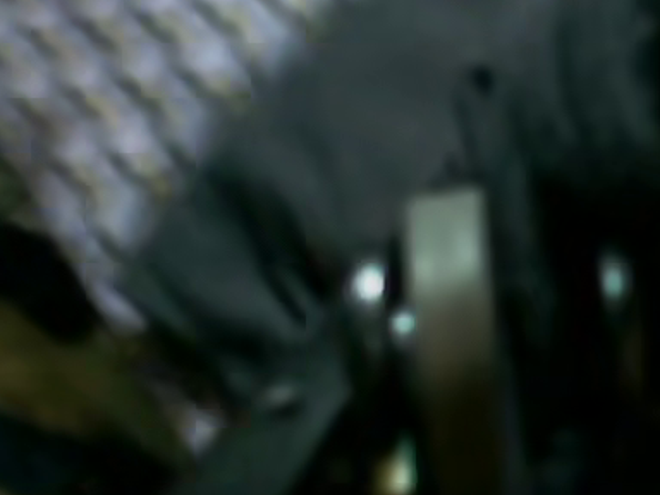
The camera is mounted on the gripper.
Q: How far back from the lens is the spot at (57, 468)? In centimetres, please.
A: 123.4 cm
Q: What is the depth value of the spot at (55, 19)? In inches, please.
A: 15.6 in
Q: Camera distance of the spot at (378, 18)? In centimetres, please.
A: 30.9 cm
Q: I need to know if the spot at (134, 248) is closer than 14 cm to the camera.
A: no
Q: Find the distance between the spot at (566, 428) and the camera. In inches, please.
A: 3.8 in
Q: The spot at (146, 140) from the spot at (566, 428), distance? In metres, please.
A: 0.275 m
